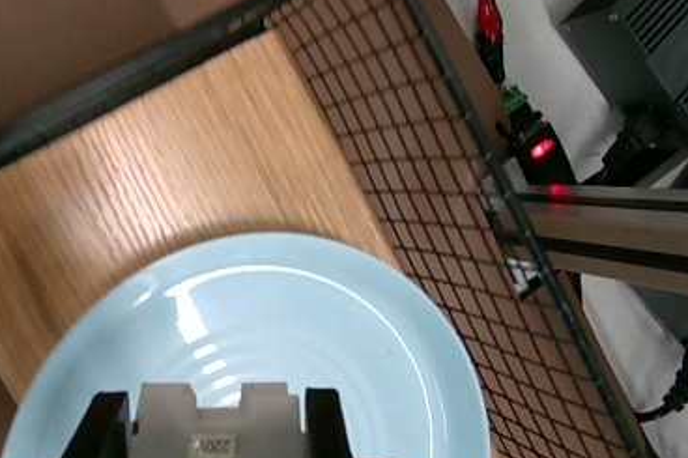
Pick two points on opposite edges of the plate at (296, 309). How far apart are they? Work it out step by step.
True size ≈ 16.1 cm
Edge pixels: (58, 345), (477, 382)
Size in the image = √((477 − 58)² + (382 − 345)²) = 421 px
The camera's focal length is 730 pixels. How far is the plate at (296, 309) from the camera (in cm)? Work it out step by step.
Distance from the camera = focal length × true size / size in the image = 730 × 16.1 / 421 = 27.9 cm
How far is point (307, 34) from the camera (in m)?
0.462
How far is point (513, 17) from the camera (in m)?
0.510
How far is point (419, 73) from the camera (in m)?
0.492
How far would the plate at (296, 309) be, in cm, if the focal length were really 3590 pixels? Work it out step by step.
Distance from the camera = focal length × true size / size in the image = 3590 × 16.1 / 421 = 137.3 cm
